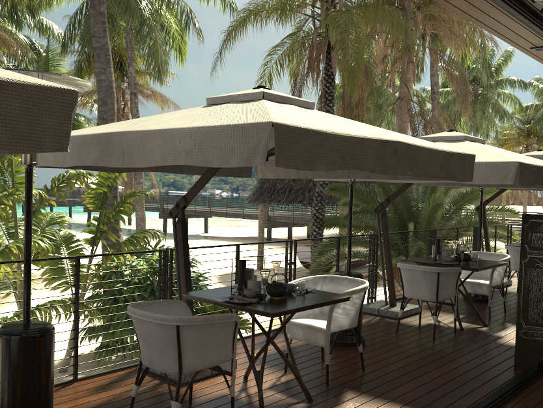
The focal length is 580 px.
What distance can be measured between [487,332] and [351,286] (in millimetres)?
2342

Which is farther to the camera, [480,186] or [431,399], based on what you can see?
[480,186]

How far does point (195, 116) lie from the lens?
363 centimetres

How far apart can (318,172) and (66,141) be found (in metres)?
3.74

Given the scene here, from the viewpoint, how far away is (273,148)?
169 inches

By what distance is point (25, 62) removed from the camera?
29.7m

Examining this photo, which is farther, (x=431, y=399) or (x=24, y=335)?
(x=431, y=399)

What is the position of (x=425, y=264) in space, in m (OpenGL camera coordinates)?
(1.80, -0.70, -6.71)

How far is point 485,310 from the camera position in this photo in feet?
25.4

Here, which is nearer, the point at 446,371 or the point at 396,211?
the point at 446,371

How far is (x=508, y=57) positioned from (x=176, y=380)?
4943 centimetres

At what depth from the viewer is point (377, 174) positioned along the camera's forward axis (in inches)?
200

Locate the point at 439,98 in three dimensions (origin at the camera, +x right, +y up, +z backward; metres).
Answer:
(6.22, 3.90, -21.30)

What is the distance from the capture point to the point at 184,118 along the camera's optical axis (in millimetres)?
3616

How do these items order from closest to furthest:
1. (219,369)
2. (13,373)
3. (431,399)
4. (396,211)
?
(13,373), (219,369), (431,399), (396,211)

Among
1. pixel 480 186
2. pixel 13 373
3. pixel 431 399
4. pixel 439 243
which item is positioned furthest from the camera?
pixel 480 186

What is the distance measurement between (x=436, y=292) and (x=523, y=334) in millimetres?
1109

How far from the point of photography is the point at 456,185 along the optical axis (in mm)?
8103

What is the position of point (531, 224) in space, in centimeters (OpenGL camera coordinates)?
(243, -19, -536)

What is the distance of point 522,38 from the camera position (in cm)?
518

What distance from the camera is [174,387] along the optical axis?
447 centimetres

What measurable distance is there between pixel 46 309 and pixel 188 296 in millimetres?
5154

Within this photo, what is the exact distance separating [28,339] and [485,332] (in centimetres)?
505
